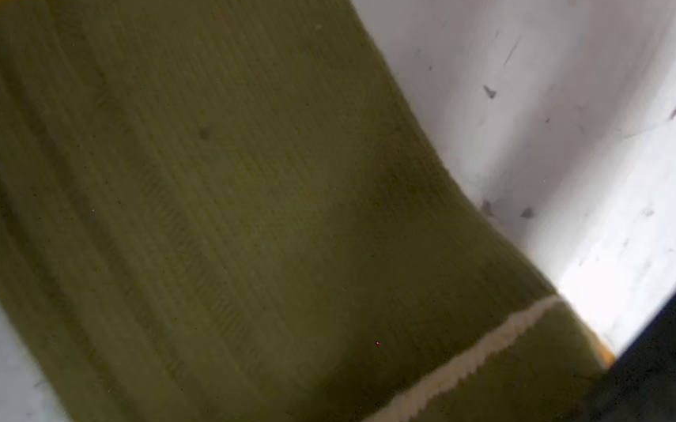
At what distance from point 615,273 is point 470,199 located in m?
0.04

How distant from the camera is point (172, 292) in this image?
0.10 m

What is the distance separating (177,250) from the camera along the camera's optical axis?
0.327 feet

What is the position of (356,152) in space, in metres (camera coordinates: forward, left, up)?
(0.107, -0.004, 0.011)

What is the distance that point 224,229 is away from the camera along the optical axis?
0.330 feet

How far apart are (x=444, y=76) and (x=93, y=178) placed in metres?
0.07

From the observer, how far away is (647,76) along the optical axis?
12.1cm

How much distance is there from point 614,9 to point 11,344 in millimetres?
145

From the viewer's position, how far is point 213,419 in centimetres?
9.9

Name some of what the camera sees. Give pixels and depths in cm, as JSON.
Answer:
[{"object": "socks", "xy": [162, 167], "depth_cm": 10.0}]

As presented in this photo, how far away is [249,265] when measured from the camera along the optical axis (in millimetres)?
101

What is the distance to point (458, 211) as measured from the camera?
0.11 meters

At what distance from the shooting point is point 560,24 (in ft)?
0.40

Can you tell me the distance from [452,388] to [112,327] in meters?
0.06

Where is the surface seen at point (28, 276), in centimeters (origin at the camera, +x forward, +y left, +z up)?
(10.0, 5.5, -1.1)
